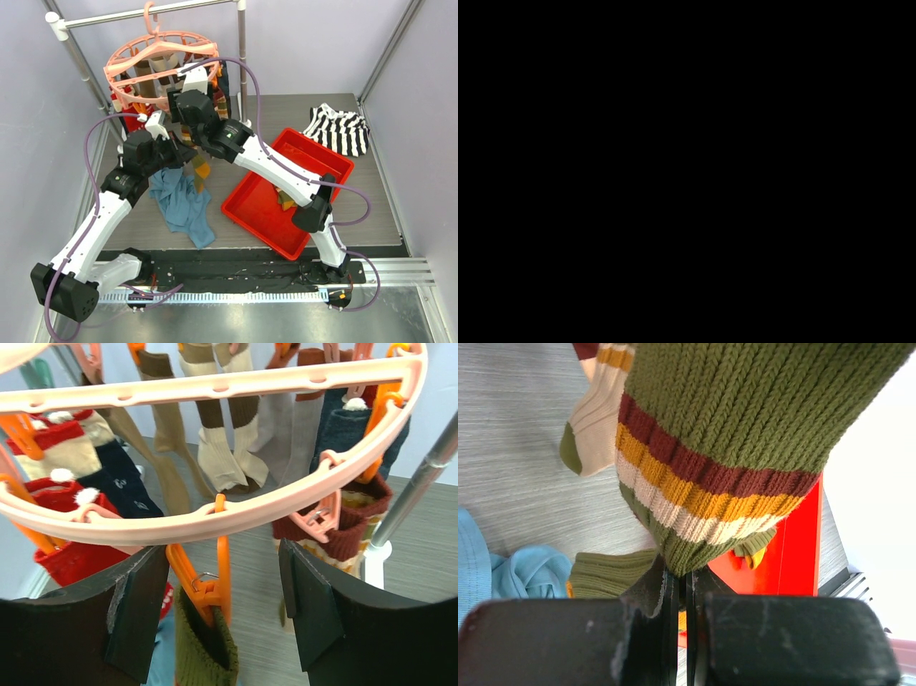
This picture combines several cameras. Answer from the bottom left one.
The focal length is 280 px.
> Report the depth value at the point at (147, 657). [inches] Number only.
4.4
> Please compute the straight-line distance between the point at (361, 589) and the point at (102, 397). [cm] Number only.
17.6
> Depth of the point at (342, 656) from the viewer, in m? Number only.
0.073
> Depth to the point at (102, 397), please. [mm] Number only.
173
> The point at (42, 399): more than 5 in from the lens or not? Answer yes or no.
Yes.
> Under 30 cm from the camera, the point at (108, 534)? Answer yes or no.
Yes.
